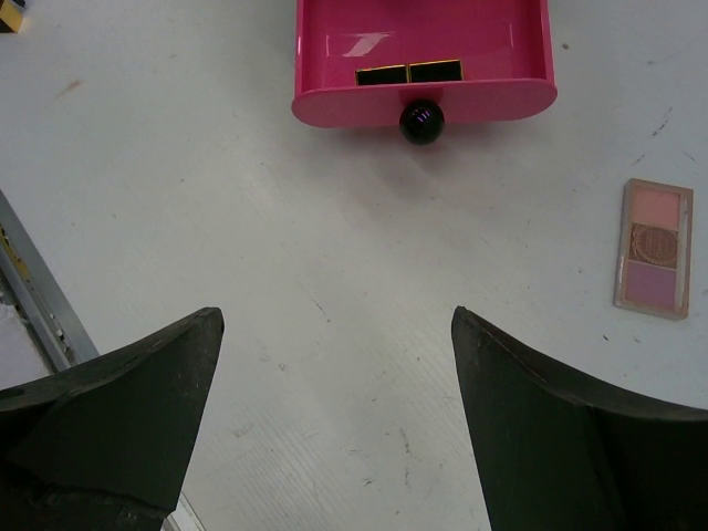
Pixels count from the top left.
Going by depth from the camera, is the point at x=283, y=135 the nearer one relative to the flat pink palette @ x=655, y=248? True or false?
false
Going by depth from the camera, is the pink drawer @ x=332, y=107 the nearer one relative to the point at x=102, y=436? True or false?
false
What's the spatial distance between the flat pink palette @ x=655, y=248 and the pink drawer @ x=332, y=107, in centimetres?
About 25.9 cm, straight-line.
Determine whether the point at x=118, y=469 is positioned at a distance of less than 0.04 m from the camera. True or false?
false
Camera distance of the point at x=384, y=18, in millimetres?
Roughly 327 mm from the viewpoint.
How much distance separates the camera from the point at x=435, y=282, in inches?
Depth: 13.1 in.
